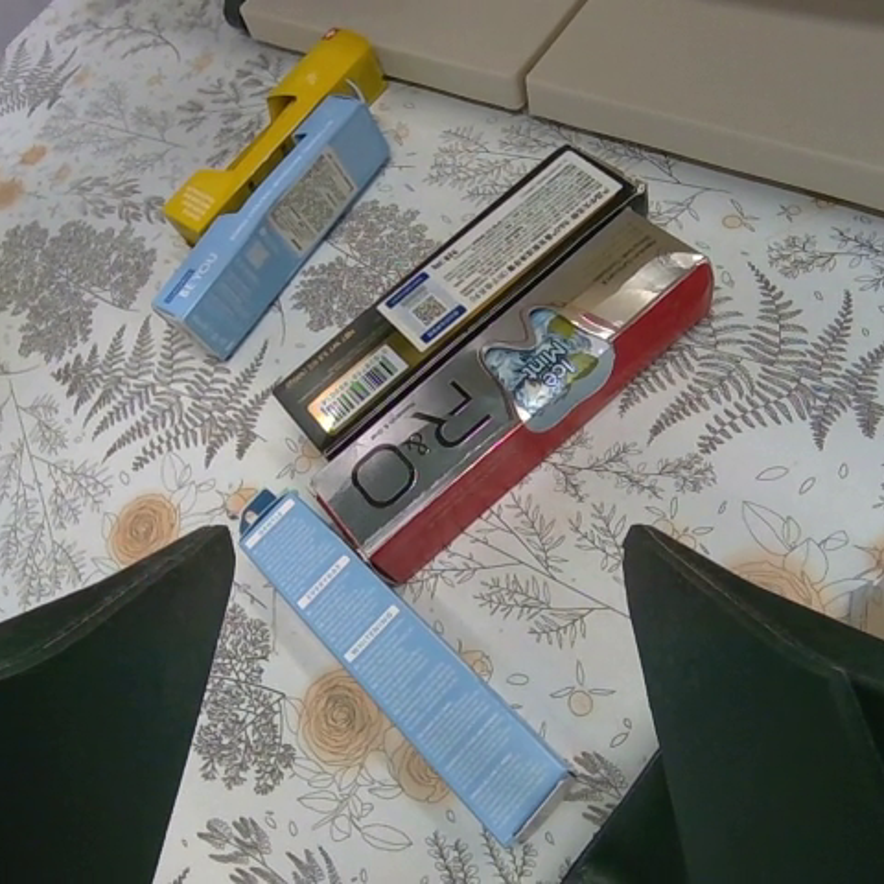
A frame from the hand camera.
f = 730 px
### Must the fern-printed table cover at (825, 437) go left or right to be in the horizontal centre of the picture?
Left.

### Locate the yellow carton at (339, 65) first; is the fern-printed table cover at (825, 437) on its left or right side in the image?
Right.

### Given the fern-printed table cover at (825, 437), is the yellow carton at (339, 65) down or up from it in the picture?
Up.

### quick depth q: does the yellow carton at (339, 65) need to go farther from the cam or closer to the cam to get to the fern-printed table cover at (825, 437)?
Closer.

